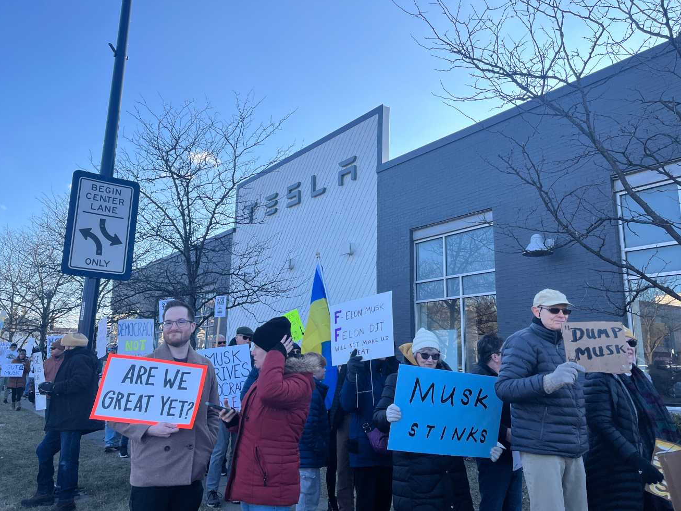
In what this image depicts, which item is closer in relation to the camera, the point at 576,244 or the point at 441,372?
the point at 441,372

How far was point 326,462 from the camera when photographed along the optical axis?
18.6ft

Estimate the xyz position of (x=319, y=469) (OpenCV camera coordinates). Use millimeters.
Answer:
(-196, 1950, 5206)

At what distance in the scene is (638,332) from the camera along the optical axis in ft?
30.7

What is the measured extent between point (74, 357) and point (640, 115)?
29.1 ft

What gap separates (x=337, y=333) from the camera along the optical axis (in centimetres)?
587

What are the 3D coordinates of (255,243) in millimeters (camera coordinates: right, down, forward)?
(-2777, -382, 18371)

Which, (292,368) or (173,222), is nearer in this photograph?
(292,368)

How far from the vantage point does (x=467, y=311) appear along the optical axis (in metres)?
12.1

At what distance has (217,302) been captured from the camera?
451 inches

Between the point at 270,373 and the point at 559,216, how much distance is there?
28.4 feet

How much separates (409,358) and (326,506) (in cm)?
305

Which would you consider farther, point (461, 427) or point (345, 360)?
point (345, 360)

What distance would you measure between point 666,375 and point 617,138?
3.90 meters

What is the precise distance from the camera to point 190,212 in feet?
35.8

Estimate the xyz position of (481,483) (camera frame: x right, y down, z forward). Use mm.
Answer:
(1138, 1834, 4631)

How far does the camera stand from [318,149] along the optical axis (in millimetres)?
16691

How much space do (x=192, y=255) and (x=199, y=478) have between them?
1327 cm

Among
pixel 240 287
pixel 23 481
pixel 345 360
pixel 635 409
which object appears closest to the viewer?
pixel 635 409

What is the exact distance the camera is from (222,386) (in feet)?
24.0

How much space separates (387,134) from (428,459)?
11501 mm

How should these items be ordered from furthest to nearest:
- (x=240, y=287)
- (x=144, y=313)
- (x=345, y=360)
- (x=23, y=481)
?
(x=240, y=287)
(x=144, y=313)
(x=23, y=481)
(x=345, y=360)

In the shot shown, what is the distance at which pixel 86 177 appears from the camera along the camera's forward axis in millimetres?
5870
